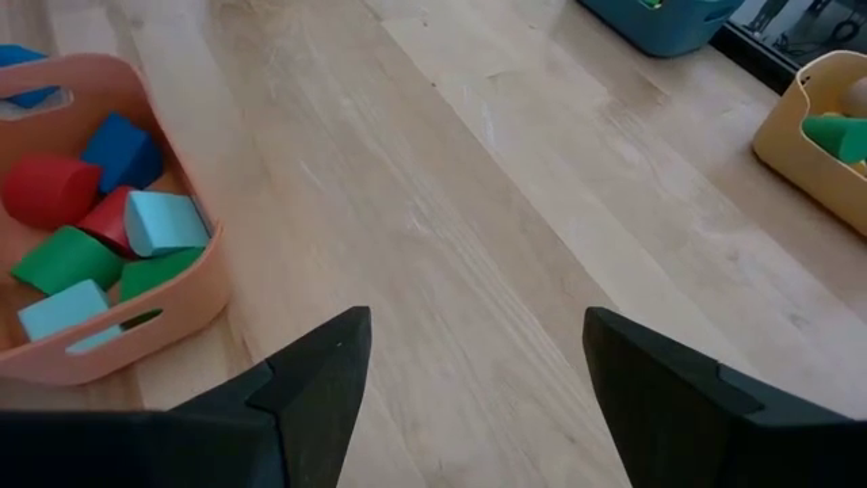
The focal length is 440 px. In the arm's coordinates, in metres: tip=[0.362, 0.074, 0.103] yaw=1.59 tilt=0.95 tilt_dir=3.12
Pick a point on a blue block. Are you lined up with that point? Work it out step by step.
Blue block: pixel (122, 149)
Where the gripper would land, going straight down: (448, 422)
Offset right in the image ≈ -0.176 m
Offset up in the image ≈ 0.126 m
Image right, in the arm's axes = (cos(yaw), sin(yaw)) = (cos(1.59), sin(1.59)) = (-0.019, 1.000)
Image up, in the arm's axes = (-sin(yaw), cos(yaw)) = (-1.000, -0.019)
Move = offset right × image right + offset up × image up = -0.176 × (-0.019, 1.000) + 0.126 × (-1.000, -0.019) = (-0.123, -0.178) m
Goal = tip + move = (0.362, 0.074) + (-0.123, -0.178) = (0.239, -0.104) m
Distance to move = √((-0.123)² + (-0.178)²) = 0.216 m
Lined up (within 0.02 m)? 0.216 ≥ 0.02, so no
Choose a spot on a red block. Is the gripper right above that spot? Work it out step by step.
Red block: pixel (49, 191)
Where the gripper would land, going straight down: (448, 422)
Offset right in the image ≈ -0.195 m
Offset up in the image ≈ 0.094 m
Image right, in the arm's axes = (cos(yaw), sin(yaw)) = (cos(1.59), sin(1.59)) = (-0.019, 1.000)
Image up, in the arm's axes = (-sin(yaw), cos(yaw)) = (-1.000, -0.019)
Move = offset right × image right + offset up × image up = -0.195 × (-0.019, 1.000) + 0.094 × (-1.000, -0.019) = (-0.090, -0.197) m
Goal = tip + move = (0.362, 0.074) + (-0.090, -0.197) = (0.272, -0.123) m
Distance to move = √((-0.090)² + (-0.197)²) = 0.217 m
Lined up (within 0.02 m)? 0.217 ≥ 0.02, so no
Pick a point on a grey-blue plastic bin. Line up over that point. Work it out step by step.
Grey-blue plastic bin: pixel (669, 29)
Where the gripper would land, going straight down: (448, 422)
Offset right in the image ≈ 0.195 m
Offset up in the image ≈ 0.321 m
Image right, in the arm's axes = (cos(yaw), sin(yaw)) = (cos(1.59), sin(1.59)) = (-0.019, 1.000)
Image up, in the arm's axes = (-sin(yaw), cos(yaw)) = (-1.000, -0.019)
Move = offset right × image right + offset up × image up = 0.195 × (-0.019, 1.000) + 0.321 × (-1.000, -0.019) = (-0.325, 0.189) m
Goal = tip + move = (0.362, 0.074) + (-0.325, 0.189) = (0.037, 0.263) m
Distance to move = √((-0.325)² + 0.189²) = 0.376 m
Lined up before the move (within 0.02 m)? 0.376 ≥ 0.02, so no
